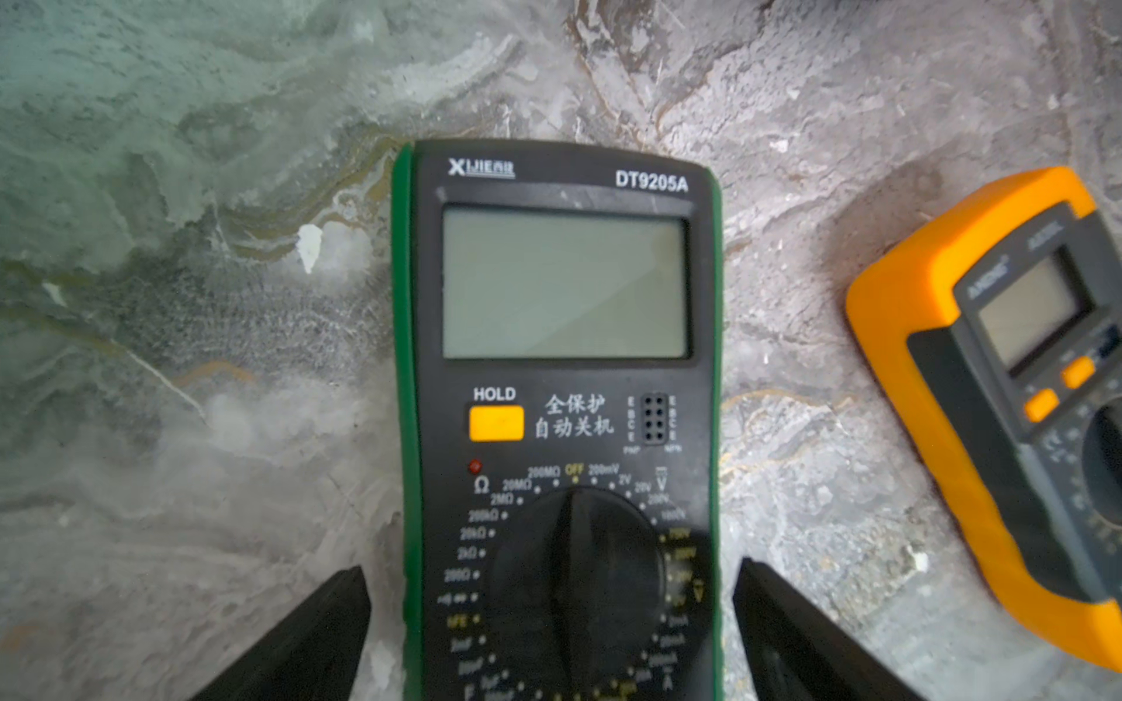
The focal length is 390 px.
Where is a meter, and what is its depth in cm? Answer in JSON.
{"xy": [558, 244], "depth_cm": 9.2}
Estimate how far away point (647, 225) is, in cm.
9.6
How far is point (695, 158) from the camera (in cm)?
13.1
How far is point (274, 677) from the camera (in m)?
0.064
